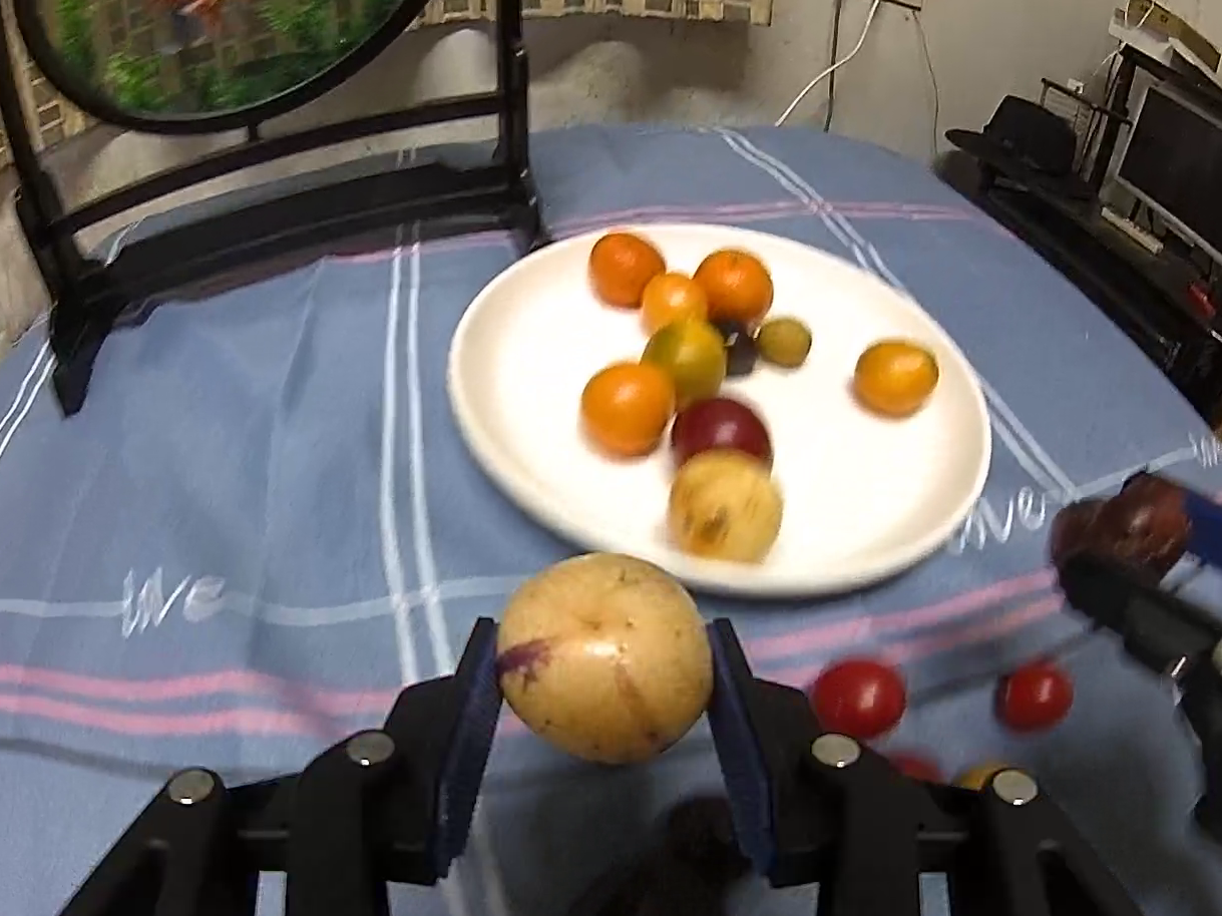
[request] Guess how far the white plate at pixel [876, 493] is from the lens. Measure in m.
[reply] 0.25 metres
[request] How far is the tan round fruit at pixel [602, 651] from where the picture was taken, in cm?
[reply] 10 centimetres
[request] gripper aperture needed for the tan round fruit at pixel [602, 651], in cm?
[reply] 4 centimetres
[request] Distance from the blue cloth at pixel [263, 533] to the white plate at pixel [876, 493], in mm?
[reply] 268 millimetres
